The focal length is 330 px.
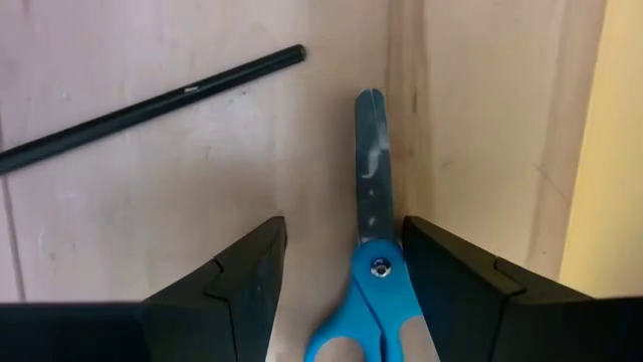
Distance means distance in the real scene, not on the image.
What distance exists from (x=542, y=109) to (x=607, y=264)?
5.7 centimetres

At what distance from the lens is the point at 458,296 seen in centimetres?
7.9

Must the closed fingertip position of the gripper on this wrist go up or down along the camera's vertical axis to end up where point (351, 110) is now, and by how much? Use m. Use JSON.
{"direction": "up", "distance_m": 0.040}

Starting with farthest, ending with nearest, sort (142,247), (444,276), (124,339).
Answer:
(142,247) → (444,276) → (124,339)

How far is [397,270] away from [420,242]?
0.040ft

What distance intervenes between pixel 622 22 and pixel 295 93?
0.333 ft

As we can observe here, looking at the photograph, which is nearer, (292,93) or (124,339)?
(124,339)

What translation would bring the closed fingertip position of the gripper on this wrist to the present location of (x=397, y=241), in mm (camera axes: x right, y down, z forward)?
(15, 2, 0)

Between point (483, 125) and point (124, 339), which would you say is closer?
point (124, 339)

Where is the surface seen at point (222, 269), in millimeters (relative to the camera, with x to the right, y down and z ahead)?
(-21, 19, 69)

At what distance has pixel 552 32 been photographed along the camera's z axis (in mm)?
99

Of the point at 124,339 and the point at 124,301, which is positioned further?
the point at 124,301

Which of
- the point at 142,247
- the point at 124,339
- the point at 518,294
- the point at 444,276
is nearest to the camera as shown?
the point at 124,339

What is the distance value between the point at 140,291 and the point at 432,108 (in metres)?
0.11

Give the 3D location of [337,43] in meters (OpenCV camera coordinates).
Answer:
(0.005, -0.041, 0.098)

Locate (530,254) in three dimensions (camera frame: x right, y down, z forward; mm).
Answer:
(73, 26, 112)

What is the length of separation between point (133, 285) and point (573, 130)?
0.15m

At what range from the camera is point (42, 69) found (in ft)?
0.32

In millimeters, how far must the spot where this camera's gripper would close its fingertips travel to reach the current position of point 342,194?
14

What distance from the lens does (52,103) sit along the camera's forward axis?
3.88 inches

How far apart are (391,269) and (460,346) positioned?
0.03 m

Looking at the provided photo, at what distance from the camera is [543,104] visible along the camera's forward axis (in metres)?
0.10

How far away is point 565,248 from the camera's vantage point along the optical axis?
11.3 cm

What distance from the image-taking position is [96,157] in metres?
0.10

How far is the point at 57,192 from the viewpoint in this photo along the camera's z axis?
10.4 cm

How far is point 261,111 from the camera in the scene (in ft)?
0.33

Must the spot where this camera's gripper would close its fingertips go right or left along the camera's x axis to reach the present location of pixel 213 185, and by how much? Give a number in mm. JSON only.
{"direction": "left", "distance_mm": 45}
